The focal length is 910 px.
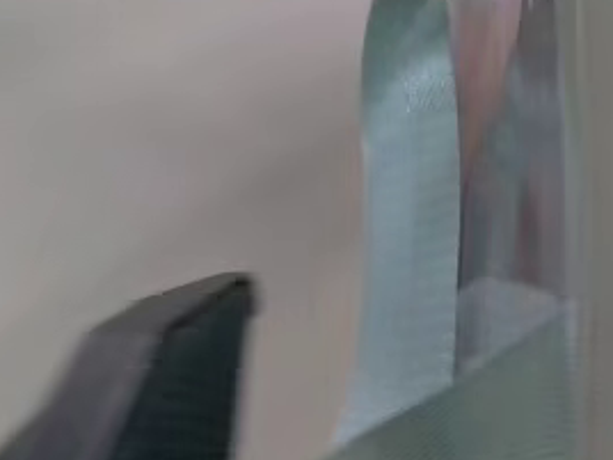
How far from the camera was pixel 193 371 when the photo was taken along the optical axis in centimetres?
8.0

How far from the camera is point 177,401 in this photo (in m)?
0.08

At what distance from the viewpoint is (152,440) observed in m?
0.07

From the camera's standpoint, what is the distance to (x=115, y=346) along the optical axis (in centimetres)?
8.0

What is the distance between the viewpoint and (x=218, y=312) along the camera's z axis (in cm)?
8.7

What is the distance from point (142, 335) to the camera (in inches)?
3.14
